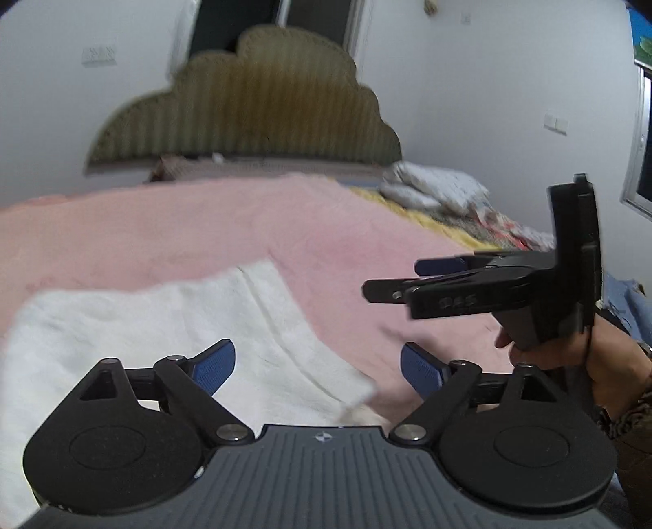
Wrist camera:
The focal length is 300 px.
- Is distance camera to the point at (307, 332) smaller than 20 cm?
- no
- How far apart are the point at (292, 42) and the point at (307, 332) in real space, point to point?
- 176.5 cm
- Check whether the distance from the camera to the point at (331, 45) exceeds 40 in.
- yes
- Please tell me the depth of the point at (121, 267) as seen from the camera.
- 34.0 cm
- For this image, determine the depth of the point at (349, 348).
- 27.7 cm
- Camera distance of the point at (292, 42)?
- 136.4 cm
